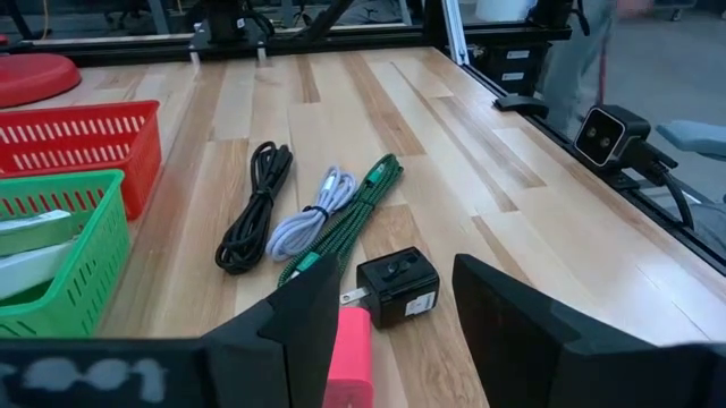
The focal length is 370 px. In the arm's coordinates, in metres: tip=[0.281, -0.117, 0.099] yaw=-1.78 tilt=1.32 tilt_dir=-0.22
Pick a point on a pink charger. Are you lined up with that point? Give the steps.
Pink charger: at (351, 356)
Spot straight below the gripper: below the image
Error right in the image ≈ -0.016 m
Error up in the image ≈ 0.020 m
Image right, in the arm's axes = (cos(yaw), sin(yaw)) = (cos(-1.78), sin(-1.78)) = (-0.208, -0.978)
Image up, in the arm's axes = (-sin(yaw), cos(yaw)) = (0.978, -0.208)
Move = error right × image right + error up × image up = -0.016 × (-0.208, -0.978) + 0.020 × (0.978, -0.208) = (0.023, 0.011) m
New position = tip + move = (0.281, -0.117) + (0.023, 0.011) = (0.304, -0.106) m
Length of the move = √(0.023² + 0.011²) = 0.025 m
Lined up (within 0.02 m)? 0.025 ≥ 0.02, so no
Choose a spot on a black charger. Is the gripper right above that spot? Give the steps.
Black charger: at (398, 288)
Spot straight below the gripper: below the image
Error right in the image ≈ 0.009 m
Error up in the image ≈ 0.062 m
Image right, in the arm's axes = (cos(yaw), sin(yaw)) = (cos(-1.78), sin(-1.78)) = (-0.208, -0.978)
Image up, in the arm's axes = (-sin(yaw), cos(yaw)) = (0.978, -0.208)
Move = error right × image right + error up × image up = 0.009 × (-0.208, -0.978) + 0.062 × (0.978, -0.208) = (0.059, -0.022) m
New position = tip + move = (0.281, -0.117) + (0.059, -0.022) = (0.340, -0.139) m
Length of the move = √(0.059² + (-0.022)²) = 0.063 m
Lined up (within 0.02 m)? 0.063 ≥ 0.02, so no
